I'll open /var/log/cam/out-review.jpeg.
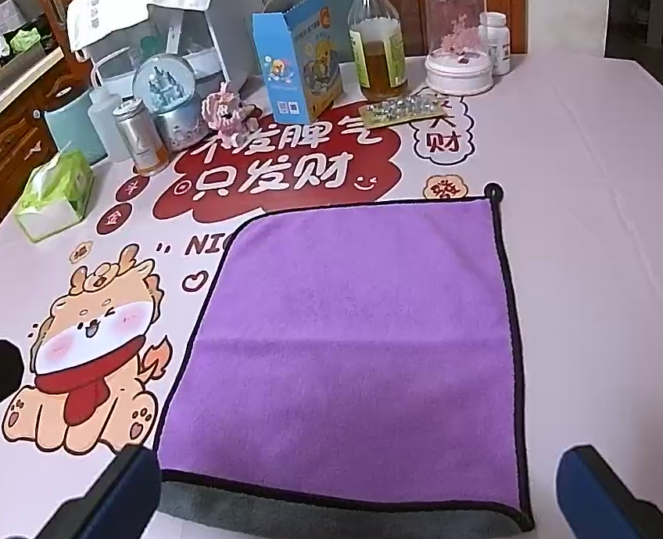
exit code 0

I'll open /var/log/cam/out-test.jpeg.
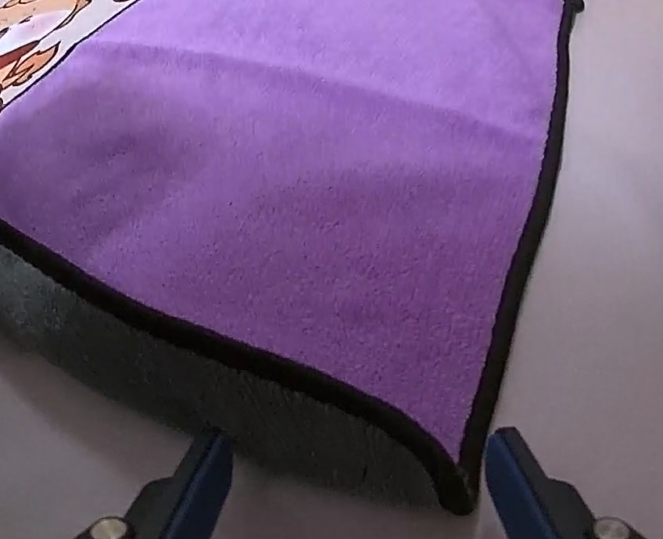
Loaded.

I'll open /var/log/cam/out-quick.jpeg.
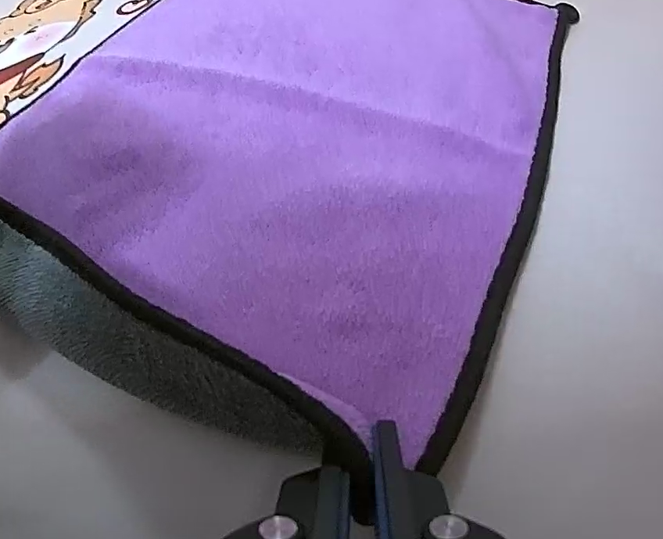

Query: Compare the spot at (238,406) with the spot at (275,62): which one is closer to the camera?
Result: The spot at (238,406)
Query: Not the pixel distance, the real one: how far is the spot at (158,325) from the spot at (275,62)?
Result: About 6.8 inches
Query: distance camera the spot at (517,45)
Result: About 10.2 inches
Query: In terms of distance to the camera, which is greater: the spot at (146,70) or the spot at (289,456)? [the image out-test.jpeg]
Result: The spot at (146,70)
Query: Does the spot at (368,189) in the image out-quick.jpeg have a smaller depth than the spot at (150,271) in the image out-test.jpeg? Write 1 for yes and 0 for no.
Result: 0
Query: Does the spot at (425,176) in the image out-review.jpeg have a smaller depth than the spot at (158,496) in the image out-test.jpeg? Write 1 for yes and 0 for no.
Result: 0
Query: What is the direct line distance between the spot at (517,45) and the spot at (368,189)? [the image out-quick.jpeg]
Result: About 6.3 inches
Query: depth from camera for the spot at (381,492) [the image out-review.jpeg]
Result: About 12.0 inches
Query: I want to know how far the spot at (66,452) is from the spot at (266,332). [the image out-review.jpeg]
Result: About 9.0 inches
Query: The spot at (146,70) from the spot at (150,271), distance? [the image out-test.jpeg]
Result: About 5.3 inches
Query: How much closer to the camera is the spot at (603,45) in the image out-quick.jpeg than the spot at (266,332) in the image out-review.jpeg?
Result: 5.8 inches
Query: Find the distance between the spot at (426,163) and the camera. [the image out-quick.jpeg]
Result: About 8.0 inches
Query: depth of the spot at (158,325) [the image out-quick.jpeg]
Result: About 5.4 inches
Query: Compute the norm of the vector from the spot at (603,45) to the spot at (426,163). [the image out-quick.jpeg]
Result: About 8.1 inches
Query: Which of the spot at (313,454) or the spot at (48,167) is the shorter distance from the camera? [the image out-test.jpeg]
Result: The spot at (313,454)
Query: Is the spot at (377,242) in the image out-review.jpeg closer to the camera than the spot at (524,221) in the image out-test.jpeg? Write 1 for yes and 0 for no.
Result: 0
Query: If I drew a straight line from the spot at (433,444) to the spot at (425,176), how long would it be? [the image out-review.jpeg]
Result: About 12.8 inches
